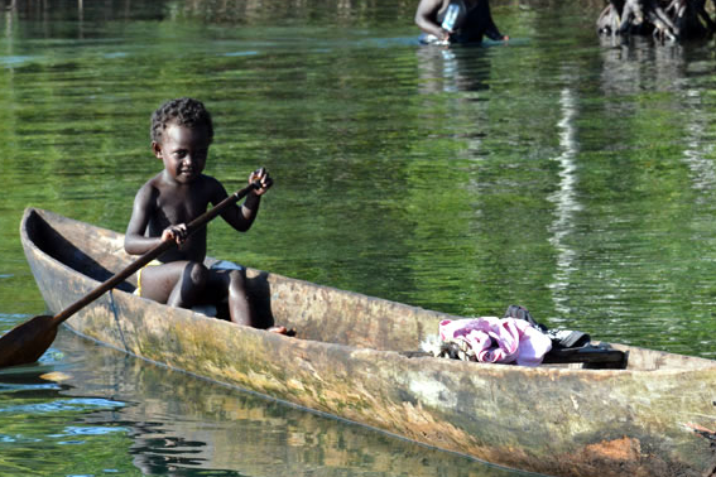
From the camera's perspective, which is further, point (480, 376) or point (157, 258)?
point (157, 258)

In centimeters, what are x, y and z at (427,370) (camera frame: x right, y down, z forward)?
(22, 41, 1016)

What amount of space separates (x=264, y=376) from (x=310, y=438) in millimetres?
628

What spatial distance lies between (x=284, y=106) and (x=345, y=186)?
717 cm

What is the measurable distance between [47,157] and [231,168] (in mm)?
2021

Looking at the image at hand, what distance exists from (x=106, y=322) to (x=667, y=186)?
649 centimetres

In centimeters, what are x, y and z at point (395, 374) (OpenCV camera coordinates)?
(12, 44, 1041)

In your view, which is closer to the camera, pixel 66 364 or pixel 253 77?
pixel 66 364

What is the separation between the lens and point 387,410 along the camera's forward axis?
10.7 meters

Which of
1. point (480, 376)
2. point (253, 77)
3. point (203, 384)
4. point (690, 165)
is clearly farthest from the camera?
point (253, 77)

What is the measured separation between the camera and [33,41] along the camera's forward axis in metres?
38.5

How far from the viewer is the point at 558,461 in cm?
974

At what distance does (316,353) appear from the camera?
11.0 meters

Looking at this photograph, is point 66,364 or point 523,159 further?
point 523,159

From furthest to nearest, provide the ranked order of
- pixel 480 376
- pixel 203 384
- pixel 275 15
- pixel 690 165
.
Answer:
pixel 275 15, pixel 690 165, pixel 203 384, pixel 480 376

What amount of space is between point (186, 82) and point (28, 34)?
994cm

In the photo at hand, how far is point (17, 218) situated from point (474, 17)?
16.1 meters

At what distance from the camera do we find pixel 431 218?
708 inches

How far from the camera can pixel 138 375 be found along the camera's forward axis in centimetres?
1298

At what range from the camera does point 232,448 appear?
10983 millimetres

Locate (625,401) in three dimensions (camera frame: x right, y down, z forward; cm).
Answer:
(76, 46, 914)

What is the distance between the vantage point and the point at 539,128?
24.4 metres

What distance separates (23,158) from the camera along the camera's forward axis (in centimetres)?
2257
